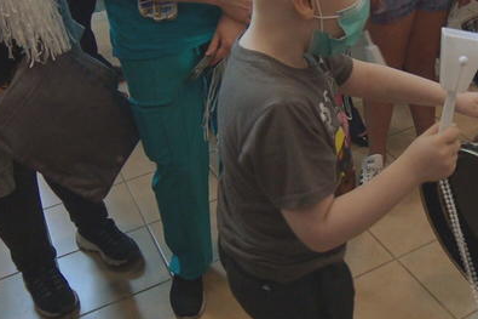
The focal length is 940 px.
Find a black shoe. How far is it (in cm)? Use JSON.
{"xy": [110, 244], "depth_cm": 254.3}
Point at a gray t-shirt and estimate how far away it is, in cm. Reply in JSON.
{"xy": [278, 158], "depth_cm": 151.1}
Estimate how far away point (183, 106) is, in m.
2.13
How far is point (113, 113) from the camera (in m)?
2.18
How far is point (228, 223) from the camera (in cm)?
172.1
